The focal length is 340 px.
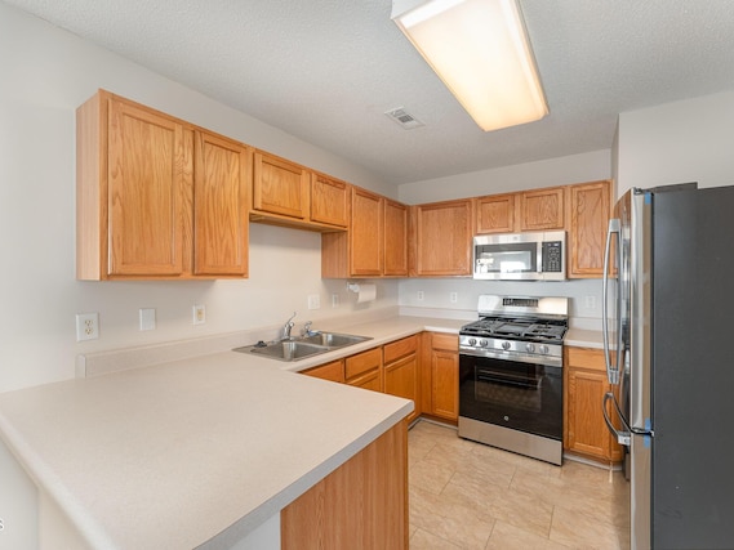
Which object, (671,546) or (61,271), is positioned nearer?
(671,546)

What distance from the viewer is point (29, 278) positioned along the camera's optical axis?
1476 mm

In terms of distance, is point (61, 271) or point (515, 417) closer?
point (61, 271)

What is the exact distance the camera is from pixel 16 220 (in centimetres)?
145

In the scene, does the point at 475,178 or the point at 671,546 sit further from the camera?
the point at 475,178

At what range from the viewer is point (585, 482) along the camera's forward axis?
2267 millimetres

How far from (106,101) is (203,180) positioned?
480mm

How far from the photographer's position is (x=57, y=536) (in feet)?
3.70

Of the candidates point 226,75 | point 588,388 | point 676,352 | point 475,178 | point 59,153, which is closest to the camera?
point 676,352

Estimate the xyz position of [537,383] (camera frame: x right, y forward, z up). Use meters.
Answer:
(1.28, 2.54, -0.81)

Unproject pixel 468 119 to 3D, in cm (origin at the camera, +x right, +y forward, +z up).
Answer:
(71, 234, 108)

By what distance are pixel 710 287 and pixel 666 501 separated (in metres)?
0.78

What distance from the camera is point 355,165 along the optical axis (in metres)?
3.38

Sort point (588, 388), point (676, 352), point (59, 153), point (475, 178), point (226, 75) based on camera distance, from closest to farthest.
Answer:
point (676, 352)
point (59, 153)
point (226, 75)
point (588, 388)
point (475, 178)

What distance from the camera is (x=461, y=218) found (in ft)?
10.9

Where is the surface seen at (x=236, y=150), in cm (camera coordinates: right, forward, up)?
(-74, 197, 71)

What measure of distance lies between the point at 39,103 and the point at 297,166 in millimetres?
1249

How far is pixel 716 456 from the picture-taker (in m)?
1.12

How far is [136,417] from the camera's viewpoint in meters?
1.14

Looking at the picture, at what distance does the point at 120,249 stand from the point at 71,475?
3.16 ft

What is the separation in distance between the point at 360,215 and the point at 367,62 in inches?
52.1

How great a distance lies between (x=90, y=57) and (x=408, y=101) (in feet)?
5.37

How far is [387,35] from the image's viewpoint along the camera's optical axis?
156 cm
